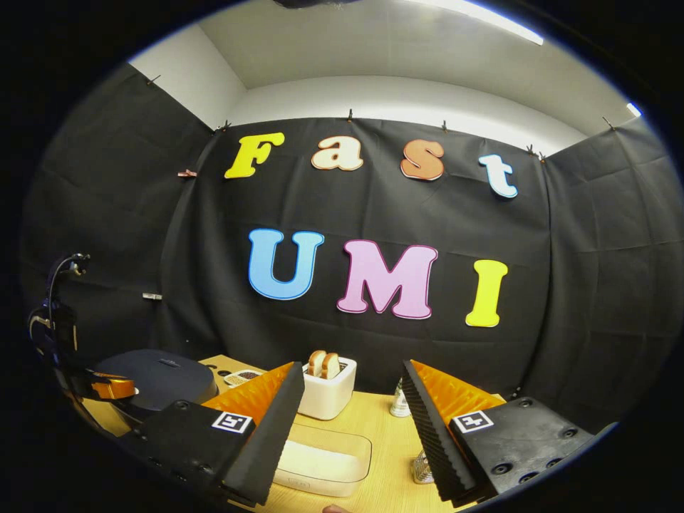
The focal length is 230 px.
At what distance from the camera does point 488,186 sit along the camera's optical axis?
0.87 metres

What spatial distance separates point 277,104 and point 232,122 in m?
0.35

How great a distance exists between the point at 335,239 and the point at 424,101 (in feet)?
4.36

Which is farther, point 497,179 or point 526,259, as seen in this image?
point 497,179

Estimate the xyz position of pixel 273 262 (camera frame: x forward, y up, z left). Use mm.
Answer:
(898, -27, 276)

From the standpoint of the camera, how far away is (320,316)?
0.84 m

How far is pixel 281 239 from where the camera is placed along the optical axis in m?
0.91

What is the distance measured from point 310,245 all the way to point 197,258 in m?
0.51

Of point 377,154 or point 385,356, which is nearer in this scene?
point 385,356

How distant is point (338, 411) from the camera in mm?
503

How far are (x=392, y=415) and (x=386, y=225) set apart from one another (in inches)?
30.36

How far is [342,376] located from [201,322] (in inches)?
27.04

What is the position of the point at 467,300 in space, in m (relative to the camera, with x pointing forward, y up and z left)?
(0.777, -0.192, -0.487)

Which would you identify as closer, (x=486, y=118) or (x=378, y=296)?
(x=378, y=296)

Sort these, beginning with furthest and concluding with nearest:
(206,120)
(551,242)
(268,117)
(268,117), (206,120), (551,242)

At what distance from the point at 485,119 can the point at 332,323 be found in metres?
1.74

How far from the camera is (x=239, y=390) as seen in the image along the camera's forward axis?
93mm

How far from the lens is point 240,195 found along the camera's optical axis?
3.167ft

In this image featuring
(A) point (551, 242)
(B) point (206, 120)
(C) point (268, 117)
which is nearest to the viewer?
(A) point (551, 242)

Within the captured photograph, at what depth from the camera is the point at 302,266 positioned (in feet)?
2.90

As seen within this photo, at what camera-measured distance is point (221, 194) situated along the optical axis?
37.30 inches

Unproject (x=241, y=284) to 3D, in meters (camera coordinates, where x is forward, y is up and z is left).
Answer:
(0.890, -0.131, 0.422)

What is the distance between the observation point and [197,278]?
2.782 feet
